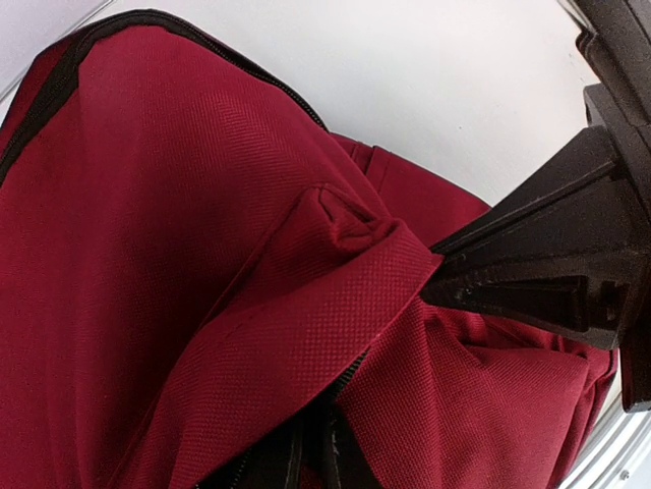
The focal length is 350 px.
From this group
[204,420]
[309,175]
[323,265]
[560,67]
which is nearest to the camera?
[204,420]

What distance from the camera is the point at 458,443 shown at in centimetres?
9.7

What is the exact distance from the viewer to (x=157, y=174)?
0.11 m

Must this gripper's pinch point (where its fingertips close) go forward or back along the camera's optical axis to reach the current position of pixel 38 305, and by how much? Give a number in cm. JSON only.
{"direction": "forward", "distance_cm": 2.7}

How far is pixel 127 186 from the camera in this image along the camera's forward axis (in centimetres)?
10.8

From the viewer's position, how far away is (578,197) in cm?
7.3

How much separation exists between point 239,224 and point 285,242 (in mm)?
18

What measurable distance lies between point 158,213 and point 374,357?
0.275 ft

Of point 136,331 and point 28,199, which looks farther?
point 28,199

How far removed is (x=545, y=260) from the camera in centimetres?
7.3

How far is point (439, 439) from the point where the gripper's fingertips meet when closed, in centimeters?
4.2

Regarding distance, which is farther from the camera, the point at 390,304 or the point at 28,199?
the point at 28,199

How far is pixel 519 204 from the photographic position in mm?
89

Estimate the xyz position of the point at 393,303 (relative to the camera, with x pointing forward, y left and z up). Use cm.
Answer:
(7.8, -1.8, -1.5)

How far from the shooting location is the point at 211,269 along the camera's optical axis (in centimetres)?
10.9

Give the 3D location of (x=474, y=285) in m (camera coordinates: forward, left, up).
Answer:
(0.095, -0.047, -0.014)

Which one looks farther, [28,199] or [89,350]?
[28,199]

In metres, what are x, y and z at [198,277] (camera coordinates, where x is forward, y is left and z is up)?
(0.109, 0.039, -0.013)

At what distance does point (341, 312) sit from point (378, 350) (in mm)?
32

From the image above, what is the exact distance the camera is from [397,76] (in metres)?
0.28

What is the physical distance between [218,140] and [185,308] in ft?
0.19

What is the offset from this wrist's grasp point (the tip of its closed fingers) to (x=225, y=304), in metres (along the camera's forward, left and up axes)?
(0.012, 0.029, 0.031)

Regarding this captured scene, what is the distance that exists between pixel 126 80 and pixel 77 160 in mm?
41

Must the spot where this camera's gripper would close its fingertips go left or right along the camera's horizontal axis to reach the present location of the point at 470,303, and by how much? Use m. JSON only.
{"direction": "right", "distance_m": 0.048}

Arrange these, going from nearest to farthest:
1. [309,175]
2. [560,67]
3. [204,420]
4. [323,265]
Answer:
[204,420]
[323,265]
[309,175]
[560,67]

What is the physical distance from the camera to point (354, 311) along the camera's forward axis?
0.07 m

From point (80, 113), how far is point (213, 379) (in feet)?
0.42
